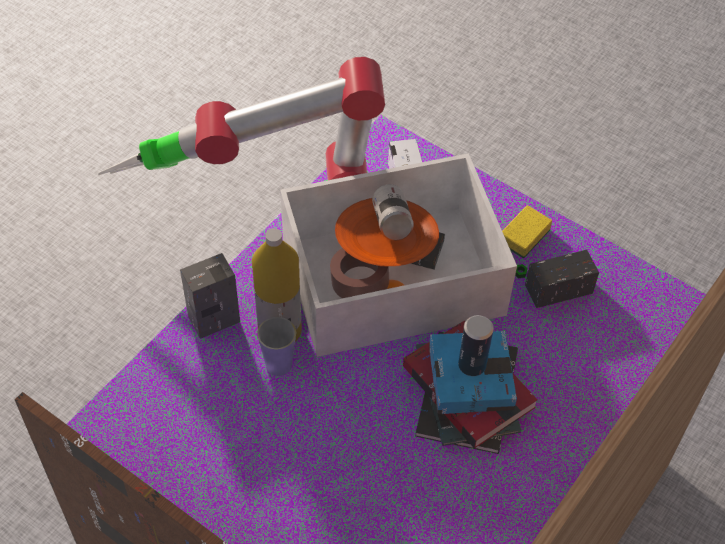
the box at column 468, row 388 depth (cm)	222
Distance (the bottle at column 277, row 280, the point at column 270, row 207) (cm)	131
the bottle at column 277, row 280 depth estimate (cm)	219
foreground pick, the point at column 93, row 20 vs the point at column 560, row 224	point at column 560, row 224
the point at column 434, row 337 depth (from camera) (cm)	229
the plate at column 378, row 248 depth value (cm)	238
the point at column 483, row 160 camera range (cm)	361
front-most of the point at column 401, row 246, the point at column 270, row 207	point at column 401, row 246
